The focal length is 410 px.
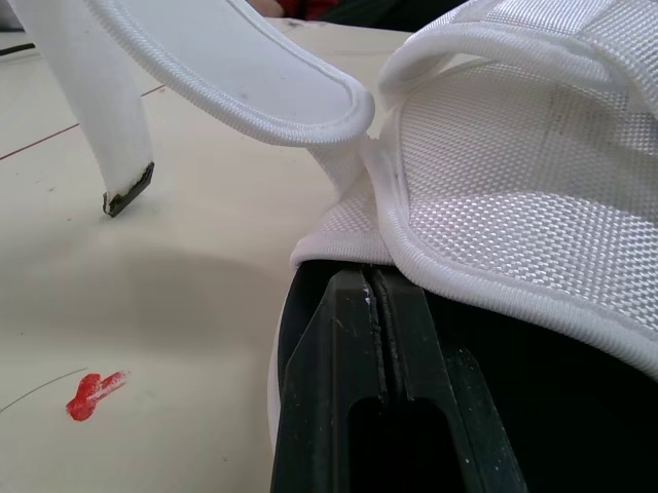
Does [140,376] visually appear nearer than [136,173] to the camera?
Yes

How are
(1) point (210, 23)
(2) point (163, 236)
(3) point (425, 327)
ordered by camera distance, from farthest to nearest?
1. (2) point (163, 236)
2. (1) point (210, 23)
3. (3) point (425, 327)

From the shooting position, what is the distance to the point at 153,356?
108 mm

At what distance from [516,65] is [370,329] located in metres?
0.067

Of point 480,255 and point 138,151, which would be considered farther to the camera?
point 138,151

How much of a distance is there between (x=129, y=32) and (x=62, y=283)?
86mm

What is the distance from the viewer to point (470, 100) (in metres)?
0.097

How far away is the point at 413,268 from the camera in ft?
0.245

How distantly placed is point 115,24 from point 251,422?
3.51 inches

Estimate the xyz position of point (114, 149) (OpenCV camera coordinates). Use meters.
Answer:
(-0.075, -0.034, 0.139)

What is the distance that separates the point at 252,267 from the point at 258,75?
0.066 m

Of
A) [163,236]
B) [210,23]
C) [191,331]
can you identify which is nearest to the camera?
[210,23]

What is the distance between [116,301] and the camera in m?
0.123

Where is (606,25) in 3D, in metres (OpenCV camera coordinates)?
(0.055, -0.044, 0.079)

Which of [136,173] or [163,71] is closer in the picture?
[163,71]

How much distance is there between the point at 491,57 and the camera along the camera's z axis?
0.292 ft

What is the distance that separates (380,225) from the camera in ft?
0.274

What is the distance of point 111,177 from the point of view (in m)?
0.147

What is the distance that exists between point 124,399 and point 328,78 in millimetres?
94

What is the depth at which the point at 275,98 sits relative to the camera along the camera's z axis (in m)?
0.089

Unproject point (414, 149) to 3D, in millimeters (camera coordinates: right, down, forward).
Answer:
(20, -23, 95)

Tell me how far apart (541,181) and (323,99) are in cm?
5.1

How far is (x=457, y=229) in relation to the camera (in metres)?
0.076
